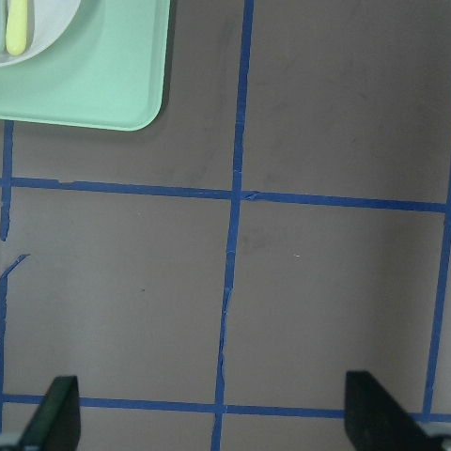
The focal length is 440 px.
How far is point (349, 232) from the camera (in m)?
0.476
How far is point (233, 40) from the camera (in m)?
0.457
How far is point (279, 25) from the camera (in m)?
0.457
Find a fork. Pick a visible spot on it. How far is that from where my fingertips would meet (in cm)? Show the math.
Where the fingertips would meet: pixel (209, 383), depth ≈ 16.0 cm
Fork: pixel (18, 28), depth ≈ 44.2 cm
Forward = object depth - fingertip depth = 44.2 - 16.0 = 28.2 cm
Right of the fingertips ≈ -17.2 cm
Down from the fingertips ≈ -25.9 cm
Total distance = sqrt(forward^2 + right^2 + down^2) = sqrt(28.2^2 + (-17.2)^2 + (-25.9)^2) = 42.0 cm
